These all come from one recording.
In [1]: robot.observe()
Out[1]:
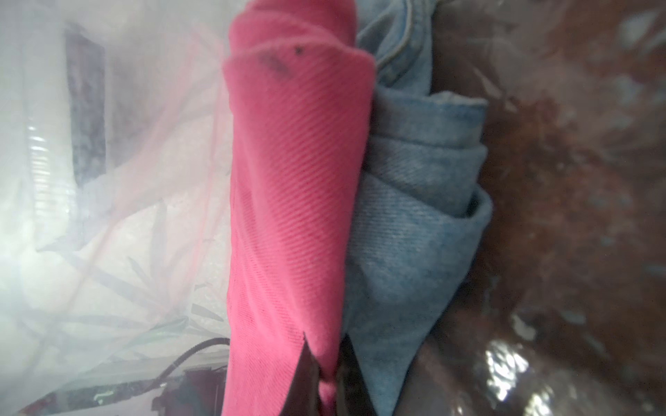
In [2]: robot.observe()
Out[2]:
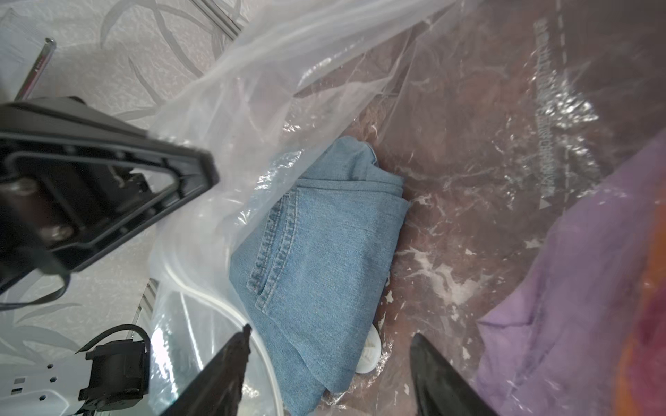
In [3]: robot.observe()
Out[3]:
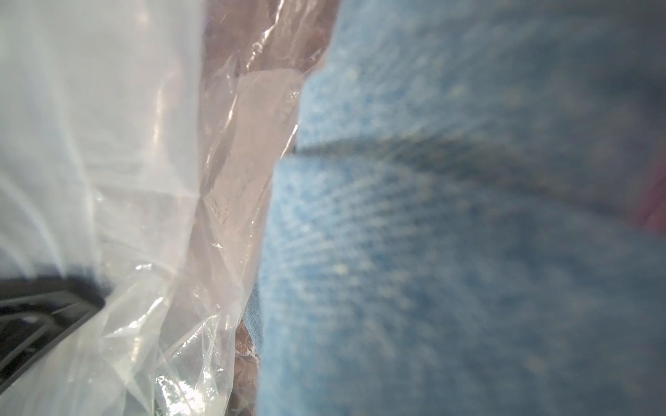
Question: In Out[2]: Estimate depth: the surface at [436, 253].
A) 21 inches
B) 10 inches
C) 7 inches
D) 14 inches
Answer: B)

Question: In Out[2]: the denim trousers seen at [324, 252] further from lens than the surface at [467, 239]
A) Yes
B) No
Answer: A)

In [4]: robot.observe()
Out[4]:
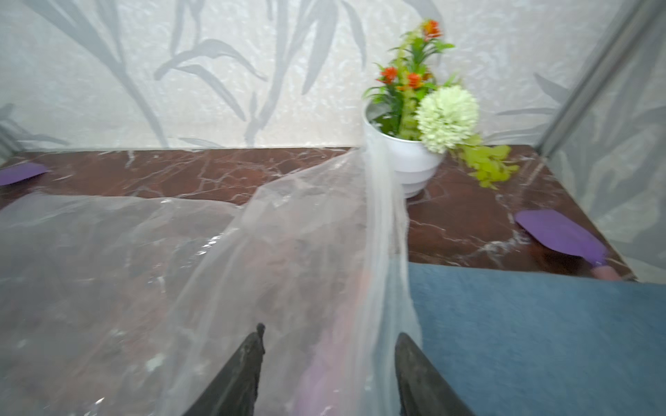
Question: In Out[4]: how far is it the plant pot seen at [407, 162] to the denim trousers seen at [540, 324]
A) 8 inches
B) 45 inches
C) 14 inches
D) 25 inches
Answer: A)

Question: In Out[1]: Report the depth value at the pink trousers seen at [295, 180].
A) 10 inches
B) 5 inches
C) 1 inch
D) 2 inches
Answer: D)

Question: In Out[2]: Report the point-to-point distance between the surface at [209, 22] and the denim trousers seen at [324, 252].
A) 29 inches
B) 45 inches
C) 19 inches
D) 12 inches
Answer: A)

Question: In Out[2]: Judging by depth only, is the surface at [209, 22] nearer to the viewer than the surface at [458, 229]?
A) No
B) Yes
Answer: A)

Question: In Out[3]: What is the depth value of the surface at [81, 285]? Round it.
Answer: 3 inches

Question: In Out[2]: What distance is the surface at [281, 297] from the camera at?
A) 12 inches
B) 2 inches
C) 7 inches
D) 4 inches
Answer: A)

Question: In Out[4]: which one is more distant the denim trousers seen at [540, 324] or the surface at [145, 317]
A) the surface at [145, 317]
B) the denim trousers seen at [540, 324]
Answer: A)

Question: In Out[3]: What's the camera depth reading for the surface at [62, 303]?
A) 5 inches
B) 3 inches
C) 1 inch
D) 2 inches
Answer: B)

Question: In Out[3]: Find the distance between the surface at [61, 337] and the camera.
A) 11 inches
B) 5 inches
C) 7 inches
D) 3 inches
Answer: D)

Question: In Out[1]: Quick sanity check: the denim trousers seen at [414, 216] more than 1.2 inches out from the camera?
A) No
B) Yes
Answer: B)

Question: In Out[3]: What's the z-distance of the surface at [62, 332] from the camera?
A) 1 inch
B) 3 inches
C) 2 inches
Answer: B)

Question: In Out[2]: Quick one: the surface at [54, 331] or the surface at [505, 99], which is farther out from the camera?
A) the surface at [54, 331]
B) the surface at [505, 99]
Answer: A)

